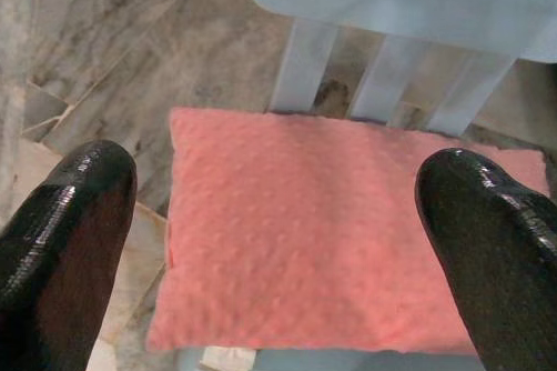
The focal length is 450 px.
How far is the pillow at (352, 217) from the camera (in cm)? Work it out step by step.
True size ~ 21.9 cm
Edge pixels: (343, 347), (359, 122)
Size in pixels = sqrt((359 - 343)**2 + (347 - 122)**2) = 226 px
Distance = focal length * true size / size in pixels = 450 * 21.9 / 226 = 43.6 cm
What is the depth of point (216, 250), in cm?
39.5
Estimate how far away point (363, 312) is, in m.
0.39
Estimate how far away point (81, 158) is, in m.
0.09
